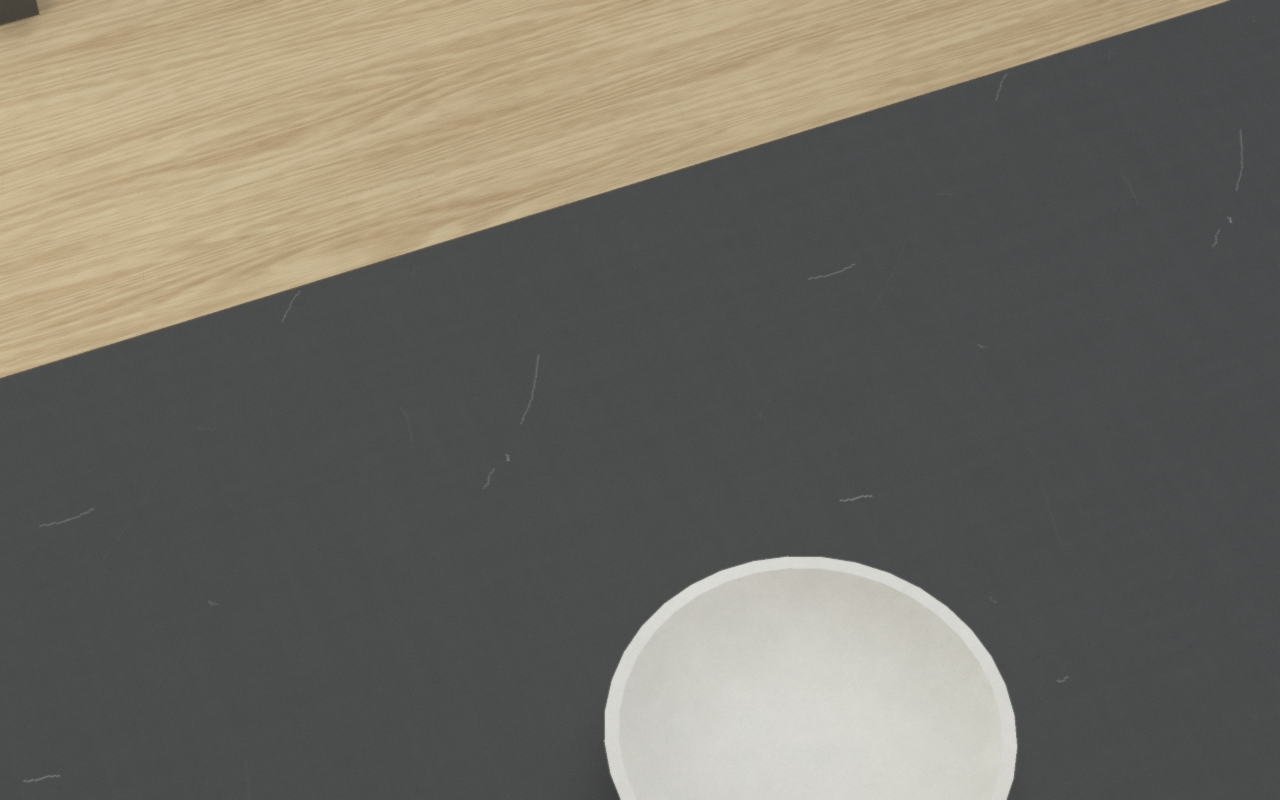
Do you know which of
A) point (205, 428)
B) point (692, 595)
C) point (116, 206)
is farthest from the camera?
point (116, 206)

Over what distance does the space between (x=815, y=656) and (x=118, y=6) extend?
1203mm

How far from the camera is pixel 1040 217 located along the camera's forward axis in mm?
697

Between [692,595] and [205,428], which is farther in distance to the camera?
[205,428]

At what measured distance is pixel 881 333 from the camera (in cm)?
67.5

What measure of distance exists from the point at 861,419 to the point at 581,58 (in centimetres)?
106.6

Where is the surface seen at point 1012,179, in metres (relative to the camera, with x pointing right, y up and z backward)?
(0.094, 0.056, -0.705)

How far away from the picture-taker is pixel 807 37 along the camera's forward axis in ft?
5.619

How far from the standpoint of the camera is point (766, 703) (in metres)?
0.608

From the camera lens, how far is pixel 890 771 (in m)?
0.598

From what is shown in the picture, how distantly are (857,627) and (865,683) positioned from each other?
0.041ft

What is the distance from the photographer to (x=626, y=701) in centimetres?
58.9

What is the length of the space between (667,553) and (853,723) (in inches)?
2.43

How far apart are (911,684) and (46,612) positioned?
194 mm

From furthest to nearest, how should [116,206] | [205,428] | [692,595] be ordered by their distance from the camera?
[116,206] → [205,428] → [692,595]

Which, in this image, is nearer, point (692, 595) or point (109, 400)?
point (692, 595)

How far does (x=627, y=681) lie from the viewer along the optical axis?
590mm

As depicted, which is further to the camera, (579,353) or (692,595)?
(579,353)

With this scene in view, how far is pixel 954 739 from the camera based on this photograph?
0.596 metres

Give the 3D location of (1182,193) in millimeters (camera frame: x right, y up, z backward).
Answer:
(137, 52, -703)

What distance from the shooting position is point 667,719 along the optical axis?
0.599 m

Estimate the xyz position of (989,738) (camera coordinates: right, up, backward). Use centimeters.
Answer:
(7.4, -7.2, -58.8)

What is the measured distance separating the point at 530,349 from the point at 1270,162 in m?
0.197
